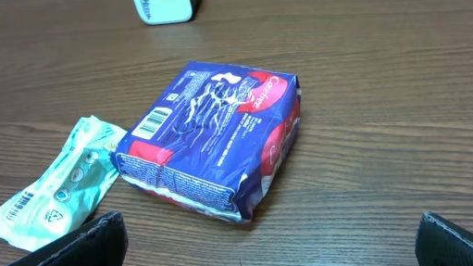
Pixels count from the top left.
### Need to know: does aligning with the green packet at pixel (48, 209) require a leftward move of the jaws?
Yep

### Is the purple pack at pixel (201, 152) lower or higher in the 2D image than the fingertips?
Higher

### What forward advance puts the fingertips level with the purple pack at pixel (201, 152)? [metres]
0.115

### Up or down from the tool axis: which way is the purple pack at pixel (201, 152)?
down

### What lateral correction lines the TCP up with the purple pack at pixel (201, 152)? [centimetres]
left 5.0

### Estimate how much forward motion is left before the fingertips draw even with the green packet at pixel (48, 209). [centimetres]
11.1

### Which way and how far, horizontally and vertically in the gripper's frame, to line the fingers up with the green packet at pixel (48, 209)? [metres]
left 0.175 and down 0.092

